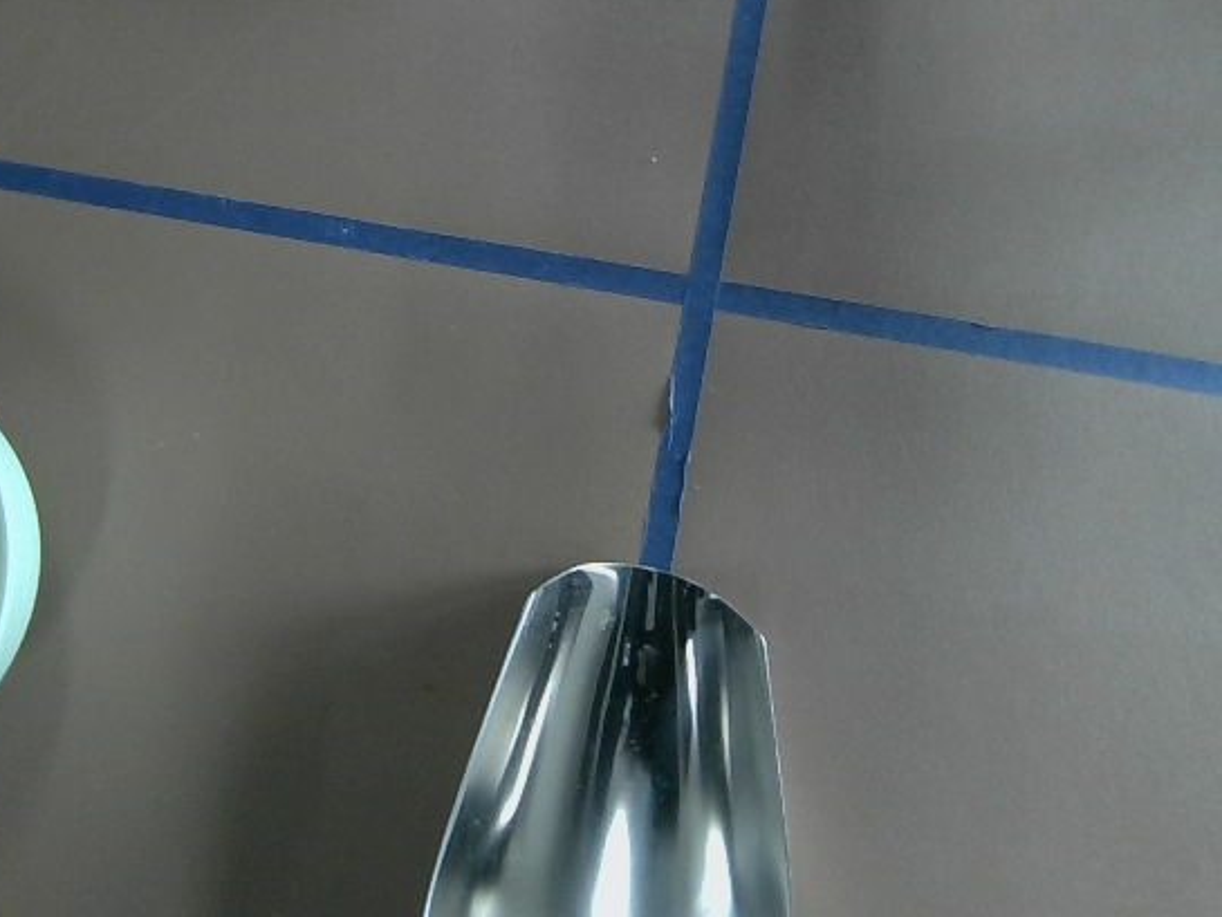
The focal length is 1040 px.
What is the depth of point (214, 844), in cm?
31.8
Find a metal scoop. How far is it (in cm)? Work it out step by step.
Location: (622, 794)
Endpoints: (478, 740), (774, 740)
Apparent size = 774 − 478 = 296 px
Actual size ≈ 8.6 cm
Distance = focal length × actual size ÷ apparent size = 1040 × 8.6 ÷ 296 = 30.2 cm
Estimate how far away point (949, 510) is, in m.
0.321
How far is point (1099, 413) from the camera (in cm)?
32.2
